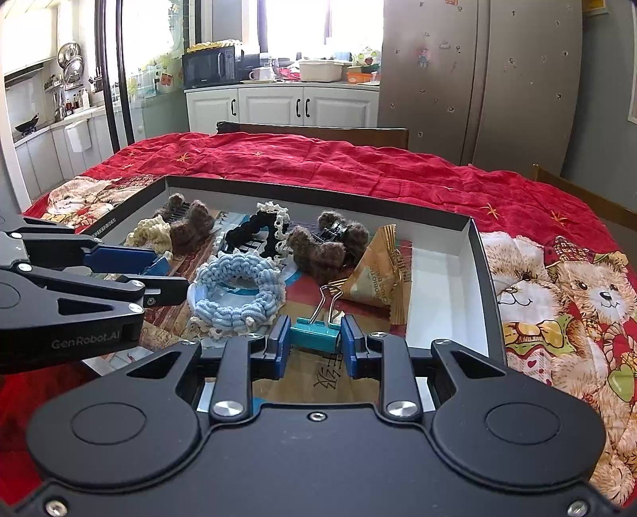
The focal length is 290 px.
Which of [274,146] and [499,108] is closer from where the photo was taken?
[274,146]

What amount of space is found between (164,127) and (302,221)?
6.897 ft

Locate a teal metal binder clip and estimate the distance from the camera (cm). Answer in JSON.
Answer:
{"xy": [314, 337], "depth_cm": 14.5}

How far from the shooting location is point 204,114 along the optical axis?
5.873 feet

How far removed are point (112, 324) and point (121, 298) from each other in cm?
2.3

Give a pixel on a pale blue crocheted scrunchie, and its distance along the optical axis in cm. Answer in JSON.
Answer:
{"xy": [239, 294], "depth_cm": 19.3}

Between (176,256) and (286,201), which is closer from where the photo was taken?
(176,256)

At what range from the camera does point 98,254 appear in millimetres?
148

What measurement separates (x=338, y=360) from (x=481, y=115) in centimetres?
125.3

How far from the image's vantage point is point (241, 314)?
16.3 centimetres

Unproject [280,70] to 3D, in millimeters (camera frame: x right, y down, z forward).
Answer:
(-233, -1170, 1667)

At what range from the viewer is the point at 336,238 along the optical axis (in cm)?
20.7

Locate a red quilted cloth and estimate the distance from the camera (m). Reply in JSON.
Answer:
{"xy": [358, 175], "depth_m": 0.365}

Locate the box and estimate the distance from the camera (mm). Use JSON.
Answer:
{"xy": [473, 254], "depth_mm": 203}

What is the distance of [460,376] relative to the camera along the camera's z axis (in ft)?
0.211

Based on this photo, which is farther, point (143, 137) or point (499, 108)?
point (143, 137)

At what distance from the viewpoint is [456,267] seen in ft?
0.734

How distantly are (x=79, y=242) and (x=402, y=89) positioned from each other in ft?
4.102

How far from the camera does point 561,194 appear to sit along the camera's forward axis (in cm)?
36.8

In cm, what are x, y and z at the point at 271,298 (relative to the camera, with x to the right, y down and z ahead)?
(-2.7, 2.9, 17.8)

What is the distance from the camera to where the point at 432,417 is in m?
0.052
